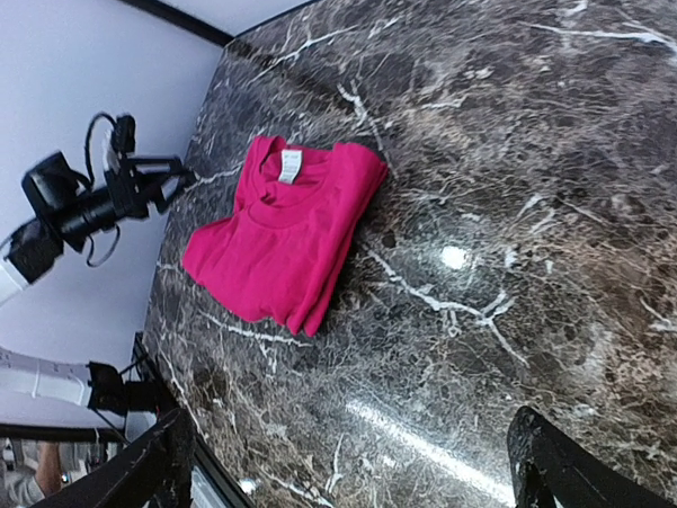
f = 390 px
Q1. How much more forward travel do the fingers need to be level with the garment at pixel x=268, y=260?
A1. 10.5 in

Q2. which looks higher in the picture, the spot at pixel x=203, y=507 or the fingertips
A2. The fingertips

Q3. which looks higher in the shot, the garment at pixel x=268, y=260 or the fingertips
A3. The garment at pixel x=268, y=260

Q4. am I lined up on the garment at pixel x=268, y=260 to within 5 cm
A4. No

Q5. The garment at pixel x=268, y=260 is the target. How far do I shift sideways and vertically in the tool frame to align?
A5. 3.2 in to the left, 3.7 in down

